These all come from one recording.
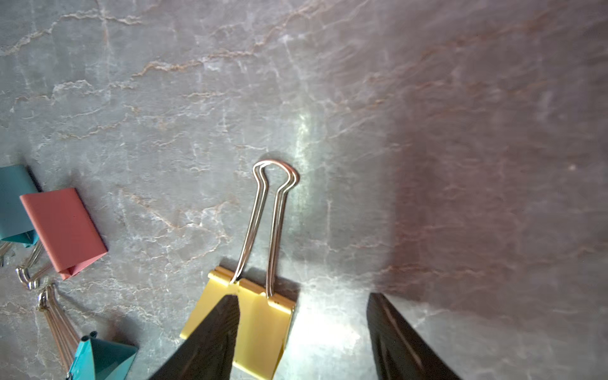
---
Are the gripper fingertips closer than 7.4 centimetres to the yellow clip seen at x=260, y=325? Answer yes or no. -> yes
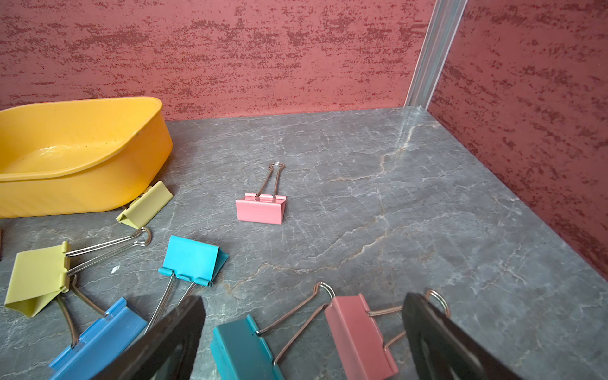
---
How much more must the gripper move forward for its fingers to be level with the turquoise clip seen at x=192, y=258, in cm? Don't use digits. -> eight centimetres
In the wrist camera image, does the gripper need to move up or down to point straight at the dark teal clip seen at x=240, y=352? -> down
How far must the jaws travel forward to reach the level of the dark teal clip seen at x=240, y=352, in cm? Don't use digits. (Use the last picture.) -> two centimetres
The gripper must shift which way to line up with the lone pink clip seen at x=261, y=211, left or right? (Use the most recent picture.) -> left
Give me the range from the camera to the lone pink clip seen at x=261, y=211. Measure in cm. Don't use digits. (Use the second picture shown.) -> twenty-three centimetres
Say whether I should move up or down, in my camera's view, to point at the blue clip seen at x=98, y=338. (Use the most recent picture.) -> down
